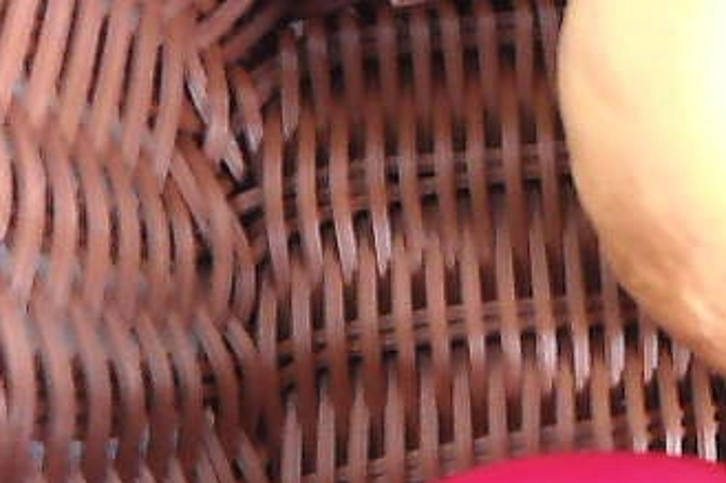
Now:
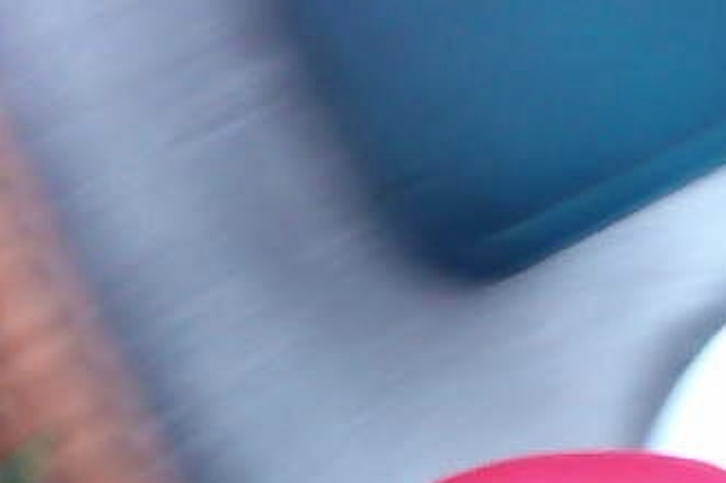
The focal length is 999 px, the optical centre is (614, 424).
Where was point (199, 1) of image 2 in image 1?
out of view
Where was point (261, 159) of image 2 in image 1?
out of view
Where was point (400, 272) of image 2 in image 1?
out of view
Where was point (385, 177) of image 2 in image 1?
out of view
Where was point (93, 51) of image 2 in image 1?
out of view
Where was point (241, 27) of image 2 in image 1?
out of view
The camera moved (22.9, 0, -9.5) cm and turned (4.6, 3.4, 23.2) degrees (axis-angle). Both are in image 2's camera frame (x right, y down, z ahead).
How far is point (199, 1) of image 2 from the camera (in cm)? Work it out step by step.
Same point in image 1: out of view, so can't triangulate
Depth ≈ 29.1 cm
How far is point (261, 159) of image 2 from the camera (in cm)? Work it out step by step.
Same point in image 1: out of view, so can't triangulate
Depth ≈ 28.9 cm
